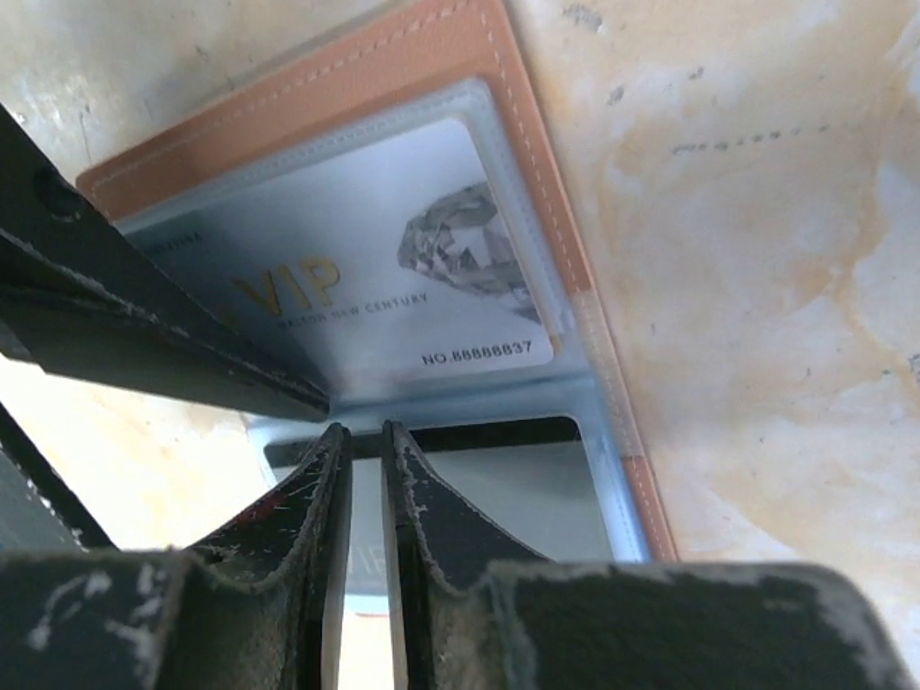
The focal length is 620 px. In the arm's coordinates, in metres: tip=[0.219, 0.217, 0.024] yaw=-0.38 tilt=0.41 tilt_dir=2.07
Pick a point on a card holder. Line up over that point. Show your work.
Card holder: at (345, 204)
Spot straight below the gripper: (373, 422)
Offset right in the picture ≈ -0.005 m
Offset up in the picture ≈ 0.057 m
Picture right, in the arm's axes = (cos(yaw), sin(yaw)) = (cos(-0.38), sin(-0.38)) = (0.929, -0.371)
Picture up, in the arm's axes = (-sin(yaw), cos(yaw)) = (0.371, 0.929)
Move = offset right * picture right + offset up * picture up = -0.005 * (0.929, -0.371) + 0.057 * (0.371, 0.929) = (0.017, 0.055) m
New position = tip + move = (0.219, 0.217) + (0.017, 0.055) = (0.236, 0.272) m
Length of the move = sqrt(0.017^2 + 0.055^2) = 0.058 m
Already lined up (within 0.02 m)? 0.058 >= 0.02, so no
